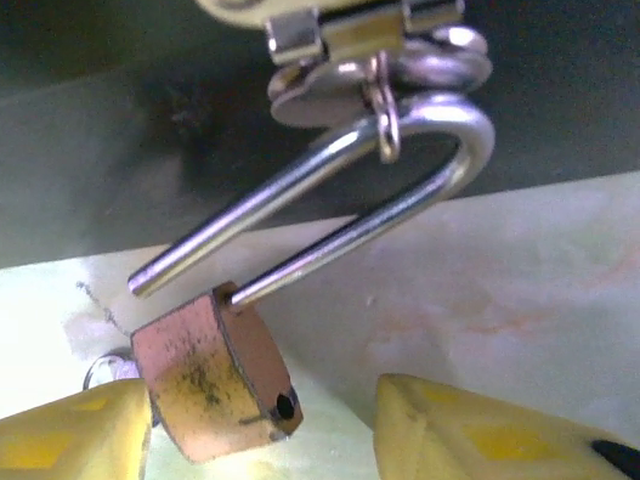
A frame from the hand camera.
A gripper closing on the brass padlock needs an opening of about 0.025 meters.
Comparing how far the hasp and the brass padlock are from the camera, the farther is the brass padlock.
